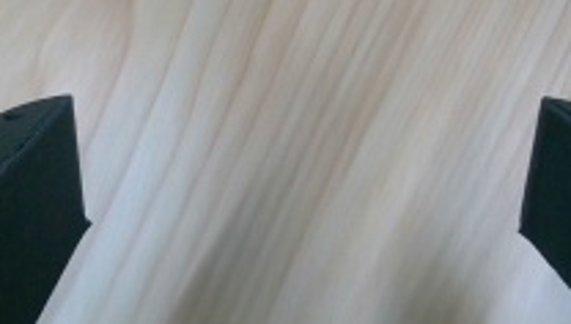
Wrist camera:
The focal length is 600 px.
Determine whether the point at <174, 111> is positioned at a distance of less than 3.5 inches from the camera. -> No.
What distance is the point at <402, 204> from the camera at? -> 5.2 inches.
Distance of the point at <207, 212> from the lens? -> 5.3 inches.
Tell me how far into the scene the point at <410, 122> sits, measured from the camera. -> 5.5 inches.
Say the depth of the point at <133, 157>. -> 5.5 inches.
